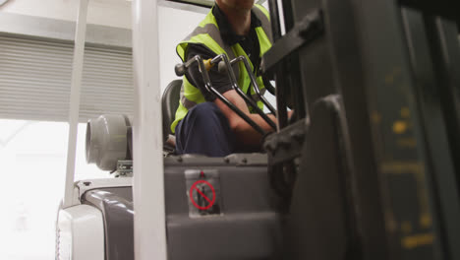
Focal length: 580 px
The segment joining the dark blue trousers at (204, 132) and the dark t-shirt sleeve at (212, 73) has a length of 0.45 m.
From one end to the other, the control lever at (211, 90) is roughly 0.47 m.
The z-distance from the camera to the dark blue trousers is 2.53 m.
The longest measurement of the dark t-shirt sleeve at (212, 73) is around 0.28 m.
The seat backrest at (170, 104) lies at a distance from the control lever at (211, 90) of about 0.97 m.
